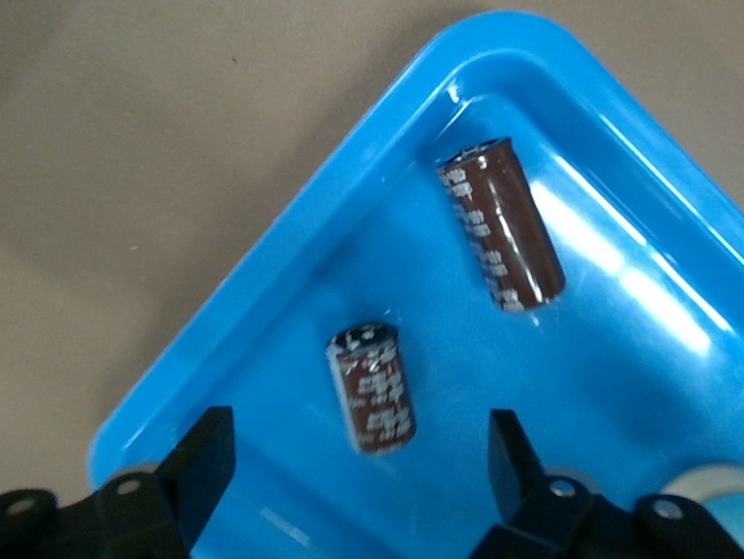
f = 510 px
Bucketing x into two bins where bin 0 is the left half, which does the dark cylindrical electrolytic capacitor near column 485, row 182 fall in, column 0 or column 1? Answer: Column 1
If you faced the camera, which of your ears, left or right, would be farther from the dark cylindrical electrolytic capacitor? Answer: Right
